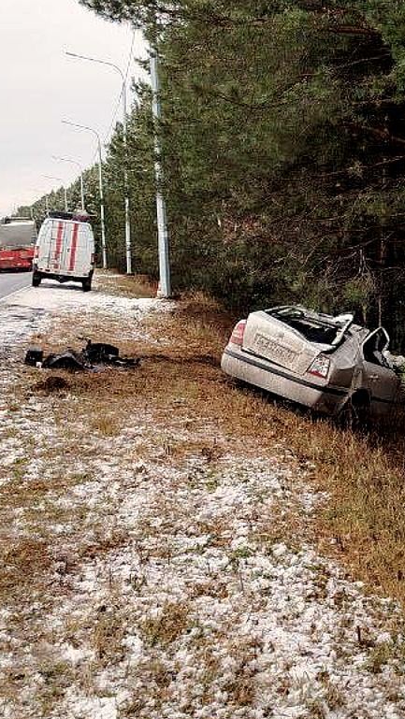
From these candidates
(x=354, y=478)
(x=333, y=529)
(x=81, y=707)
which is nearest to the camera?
(x=81, y=707)

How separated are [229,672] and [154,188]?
16.0 m

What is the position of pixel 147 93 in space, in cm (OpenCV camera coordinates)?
(-133, -637, 1976)

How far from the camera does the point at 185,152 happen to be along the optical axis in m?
13.7

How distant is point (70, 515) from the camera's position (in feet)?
20.4

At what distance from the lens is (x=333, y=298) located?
42.2 feet

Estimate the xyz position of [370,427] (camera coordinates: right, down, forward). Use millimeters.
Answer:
(2096, 850, 10509)

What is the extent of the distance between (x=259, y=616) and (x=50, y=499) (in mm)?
2282

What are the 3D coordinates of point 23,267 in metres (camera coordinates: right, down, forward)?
(-10.61, -5.44, 48.81)

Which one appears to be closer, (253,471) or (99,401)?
(253,471)

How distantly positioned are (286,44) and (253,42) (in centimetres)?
50

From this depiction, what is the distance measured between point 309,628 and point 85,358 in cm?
817

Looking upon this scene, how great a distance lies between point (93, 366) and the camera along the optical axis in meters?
12.3

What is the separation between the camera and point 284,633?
15.4ft

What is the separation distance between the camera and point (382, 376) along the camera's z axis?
10716 millimetres

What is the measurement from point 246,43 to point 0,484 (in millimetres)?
6868

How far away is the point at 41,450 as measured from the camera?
7820 mm

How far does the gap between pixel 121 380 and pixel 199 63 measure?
564cm

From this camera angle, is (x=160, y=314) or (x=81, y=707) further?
(x=160, y=314)

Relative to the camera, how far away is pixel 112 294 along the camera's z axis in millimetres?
28054

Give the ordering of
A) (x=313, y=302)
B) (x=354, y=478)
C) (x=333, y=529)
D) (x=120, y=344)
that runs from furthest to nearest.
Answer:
(x=120, y=344) → (x=313, y=302) → (x=354, y=478) → (x=333, y=529)

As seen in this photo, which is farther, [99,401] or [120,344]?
[120,344]

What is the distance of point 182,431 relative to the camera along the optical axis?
891 centimetres
